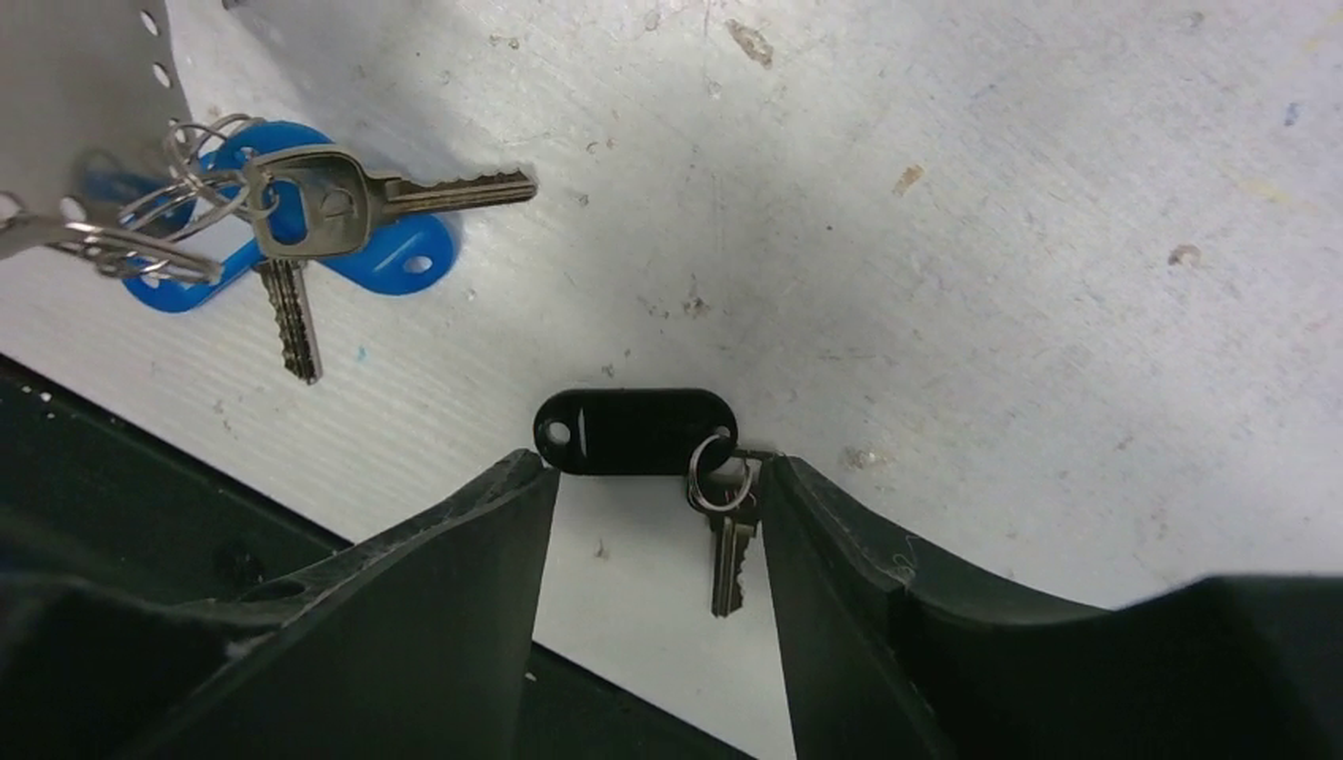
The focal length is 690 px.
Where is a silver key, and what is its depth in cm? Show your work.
Pixel: (357, 201)
Edges: (252, 209), (525, 175)
Apparent span = sqrt((525 - 252)**2 + (209 - 175)**2) = 275 px
Physical span ~ 5.1 cm
Distance = focal length * physical span / apparent span = 690 * 5.1 / 275 = 12.8 cm
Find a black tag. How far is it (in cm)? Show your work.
Pixel: (608, 431)
Edges: (534, 432), (737, 432)
Apparent span = 737 - 534 = 203 px
Physical span ~ 4.8 cm
Distance = focal length * physical span / apparent span = 690 * 4.8 / 203 = 16.3 cm
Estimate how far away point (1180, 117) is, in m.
0.14
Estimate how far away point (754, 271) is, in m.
0.15
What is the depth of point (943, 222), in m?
0.14
